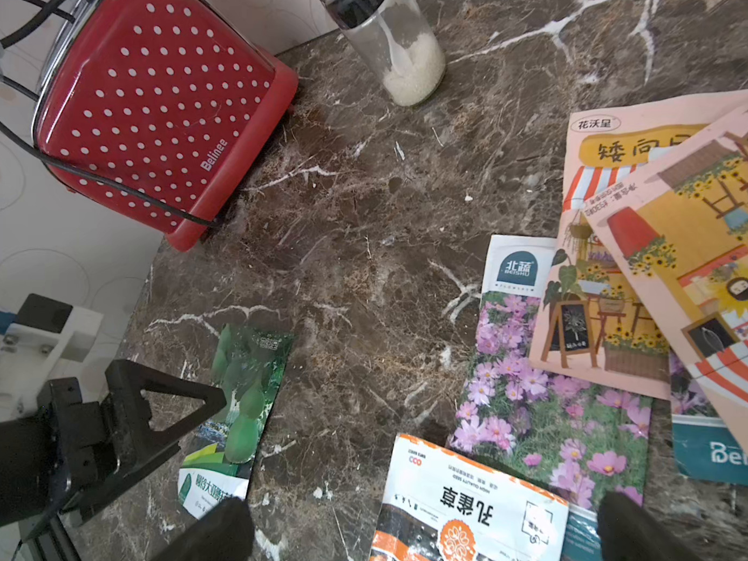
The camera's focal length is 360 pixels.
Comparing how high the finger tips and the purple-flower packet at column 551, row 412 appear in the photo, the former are lower.
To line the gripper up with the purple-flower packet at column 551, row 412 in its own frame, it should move 2.9 in to the right and 2.2 in down.
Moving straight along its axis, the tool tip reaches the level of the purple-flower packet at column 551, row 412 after 4.0 in.
